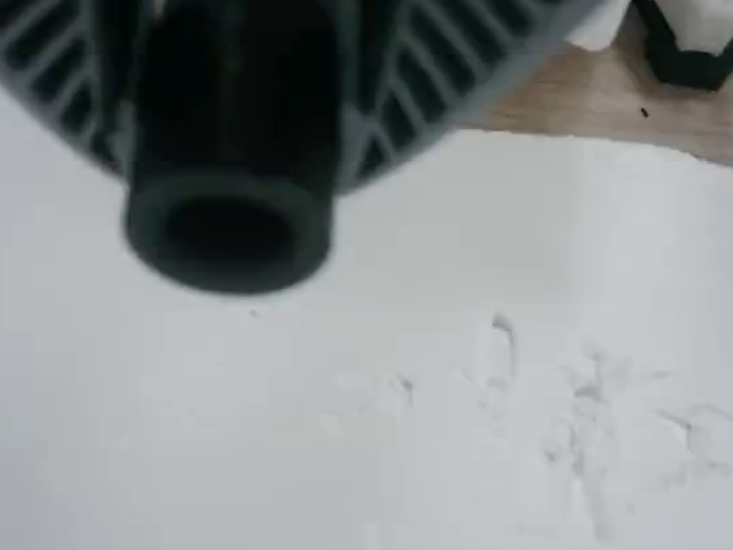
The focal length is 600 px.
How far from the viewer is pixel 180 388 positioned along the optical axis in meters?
0.237

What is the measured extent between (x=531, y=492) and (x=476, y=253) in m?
0.101

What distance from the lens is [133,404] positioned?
0.239 m

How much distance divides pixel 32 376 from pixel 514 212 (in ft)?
0.637

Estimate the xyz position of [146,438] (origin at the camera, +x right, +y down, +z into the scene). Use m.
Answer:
(-0.088, 0.065, 0.242)

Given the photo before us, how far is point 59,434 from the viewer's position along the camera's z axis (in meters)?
0.242

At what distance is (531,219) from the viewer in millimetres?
219

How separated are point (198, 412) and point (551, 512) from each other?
0.483ft

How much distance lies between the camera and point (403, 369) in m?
0.235

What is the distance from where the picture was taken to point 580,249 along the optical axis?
223 millimetres

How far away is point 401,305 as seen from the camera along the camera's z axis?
0.749 ft

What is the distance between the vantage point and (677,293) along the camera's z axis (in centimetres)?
22.7

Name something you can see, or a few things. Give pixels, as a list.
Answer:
- black sleeve [228, 209]

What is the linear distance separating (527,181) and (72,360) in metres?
0.184

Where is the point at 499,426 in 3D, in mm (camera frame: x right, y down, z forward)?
(53, 60, 240)
